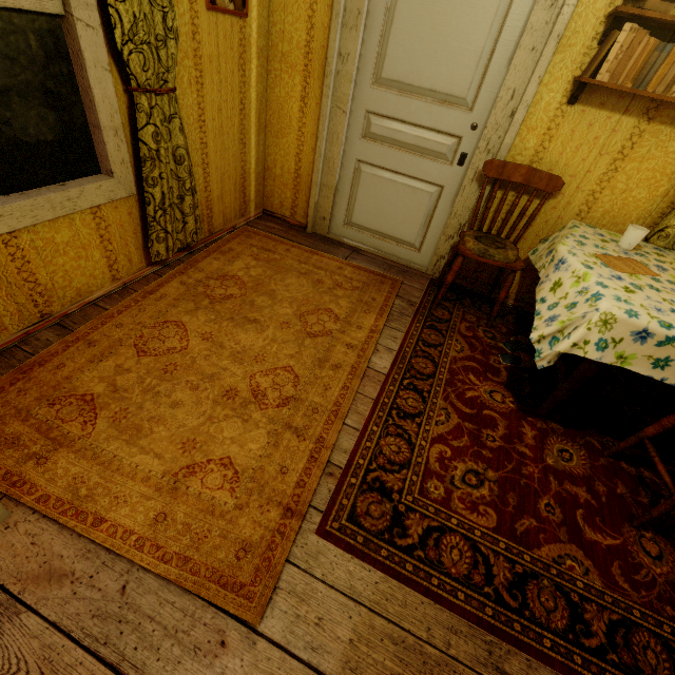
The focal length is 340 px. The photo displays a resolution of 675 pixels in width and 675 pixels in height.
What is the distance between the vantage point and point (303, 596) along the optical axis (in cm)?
126

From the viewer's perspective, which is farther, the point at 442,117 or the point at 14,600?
the point at 442,117

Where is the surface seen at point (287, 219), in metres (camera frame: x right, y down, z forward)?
(-0.53, -1.25, 3.59)

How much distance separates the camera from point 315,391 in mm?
1968

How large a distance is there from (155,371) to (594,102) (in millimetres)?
3198

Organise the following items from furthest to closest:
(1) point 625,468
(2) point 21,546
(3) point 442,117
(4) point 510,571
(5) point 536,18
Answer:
(3) point 442,117, (5) point 536,18, (1) point 625,468, (4) point 510,571, (2) point 21,546

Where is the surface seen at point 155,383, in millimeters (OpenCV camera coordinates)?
(-981, 247, 1819)

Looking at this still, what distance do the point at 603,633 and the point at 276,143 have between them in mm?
3868

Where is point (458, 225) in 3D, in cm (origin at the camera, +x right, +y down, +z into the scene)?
(105, -98, 294)

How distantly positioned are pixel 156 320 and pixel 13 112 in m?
1.16

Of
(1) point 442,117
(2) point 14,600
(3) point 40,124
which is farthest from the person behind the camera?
(1) point 442,117

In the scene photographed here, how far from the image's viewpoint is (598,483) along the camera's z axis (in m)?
1.85

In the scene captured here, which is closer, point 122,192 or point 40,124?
point 40,124

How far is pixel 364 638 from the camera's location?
1204mm

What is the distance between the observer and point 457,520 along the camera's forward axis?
1.56 metres

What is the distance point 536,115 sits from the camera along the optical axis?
2340 millimetres

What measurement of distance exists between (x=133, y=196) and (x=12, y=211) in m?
0.68

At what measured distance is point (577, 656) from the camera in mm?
1266

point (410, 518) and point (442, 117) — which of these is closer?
point (410, 518)

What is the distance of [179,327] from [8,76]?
53.3 inches

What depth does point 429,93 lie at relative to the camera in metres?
2.55

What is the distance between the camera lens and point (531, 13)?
2117 millimetres

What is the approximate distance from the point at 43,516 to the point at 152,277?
5.49ft
